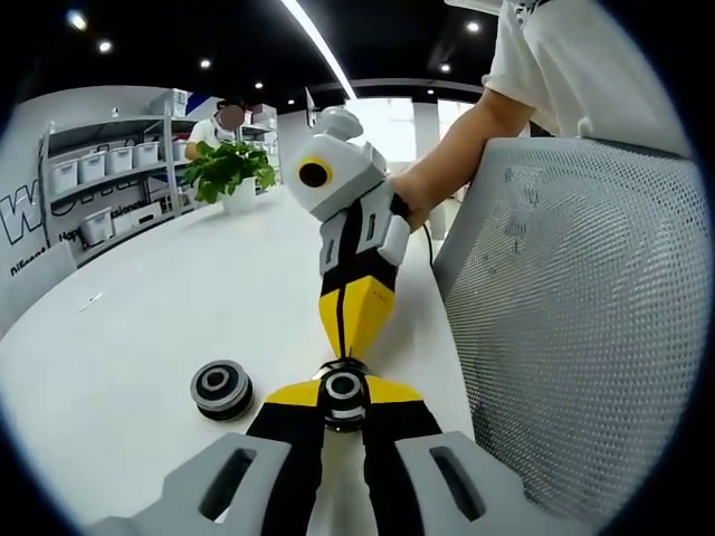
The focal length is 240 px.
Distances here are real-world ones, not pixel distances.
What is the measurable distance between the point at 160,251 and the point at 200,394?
0.575 metres

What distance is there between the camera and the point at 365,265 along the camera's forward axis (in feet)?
0.497

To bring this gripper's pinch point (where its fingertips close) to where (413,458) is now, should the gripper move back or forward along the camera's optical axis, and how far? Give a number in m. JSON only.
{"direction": "back", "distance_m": 0.066}

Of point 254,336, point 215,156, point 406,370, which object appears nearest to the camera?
point 406,370

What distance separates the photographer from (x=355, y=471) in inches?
3.53

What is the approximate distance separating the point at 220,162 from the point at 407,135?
5228 mm

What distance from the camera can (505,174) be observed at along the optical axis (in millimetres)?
207

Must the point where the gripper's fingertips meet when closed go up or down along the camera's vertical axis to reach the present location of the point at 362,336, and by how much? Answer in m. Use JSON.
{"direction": "up", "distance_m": 0.021}

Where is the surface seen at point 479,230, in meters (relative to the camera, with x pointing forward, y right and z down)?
(0.243, 0.143, -0.049)

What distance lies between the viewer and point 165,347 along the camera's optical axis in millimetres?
170

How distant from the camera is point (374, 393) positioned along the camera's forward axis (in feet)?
0.307

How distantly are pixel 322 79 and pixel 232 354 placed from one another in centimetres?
537.0

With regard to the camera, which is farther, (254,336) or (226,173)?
(226,173)

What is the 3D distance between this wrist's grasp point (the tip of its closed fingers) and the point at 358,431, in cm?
3.2

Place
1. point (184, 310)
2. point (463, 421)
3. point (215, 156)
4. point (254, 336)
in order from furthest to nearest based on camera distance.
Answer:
1. point (215, 156)
2. point (184, 310)
3. point (254, 336)
4. point (463, 421)

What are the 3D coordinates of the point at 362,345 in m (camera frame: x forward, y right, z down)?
(0.136, 0.004, 0.043)

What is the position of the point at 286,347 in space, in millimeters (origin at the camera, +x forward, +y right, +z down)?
(180, -56, 61)

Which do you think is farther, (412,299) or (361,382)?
(412,299)

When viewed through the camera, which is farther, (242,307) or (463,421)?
(242,307)

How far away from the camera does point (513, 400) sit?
0.401 ft

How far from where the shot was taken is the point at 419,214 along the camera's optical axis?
0.832 ft

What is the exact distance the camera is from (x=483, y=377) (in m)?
0.166

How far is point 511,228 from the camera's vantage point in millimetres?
190

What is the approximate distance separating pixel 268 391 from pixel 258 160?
0.832 m

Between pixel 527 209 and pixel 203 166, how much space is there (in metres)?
0.880

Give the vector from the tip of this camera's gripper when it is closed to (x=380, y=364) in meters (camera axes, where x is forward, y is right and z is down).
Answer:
(0.046, 0.014, 0.008)

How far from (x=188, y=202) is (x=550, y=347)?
9.655ft
